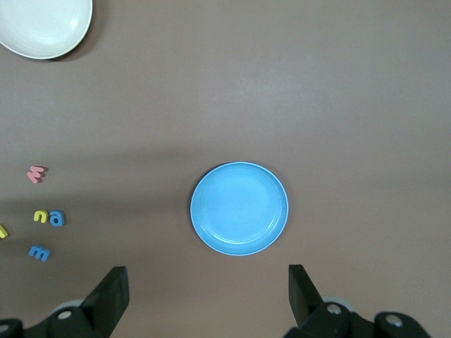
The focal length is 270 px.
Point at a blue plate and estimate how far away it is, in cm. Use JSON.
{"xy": [240, 200], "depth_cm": 56.2}
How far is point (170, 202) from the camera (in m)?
0.565
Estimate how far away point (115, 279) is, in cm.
13.2
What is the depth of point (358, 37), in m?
0.518
